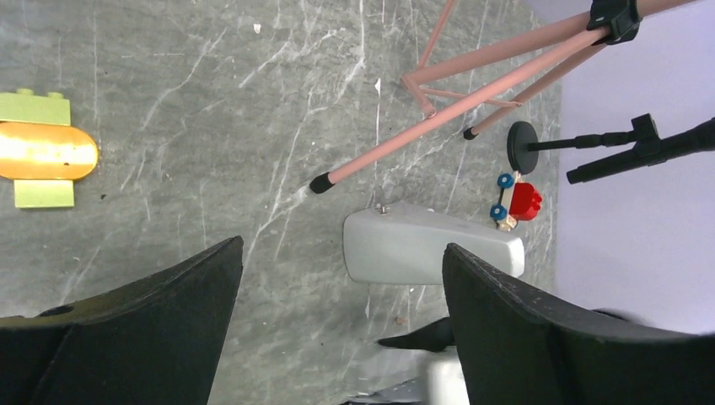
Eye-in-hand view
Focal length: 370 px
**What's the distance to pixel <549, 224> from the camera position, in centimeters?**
84.5 cm from the camera.

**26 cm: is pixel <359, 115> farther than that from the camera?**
yes

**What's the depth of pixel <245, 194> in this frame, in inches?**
It's roughly 14.9 in from the lens.

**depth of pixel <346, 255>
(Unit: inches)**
Close to 18.0 in.

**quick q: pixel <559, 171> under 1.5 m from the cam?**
yes

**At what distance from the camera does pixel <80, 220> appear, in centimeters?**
I'd estimate 29.0 cm.

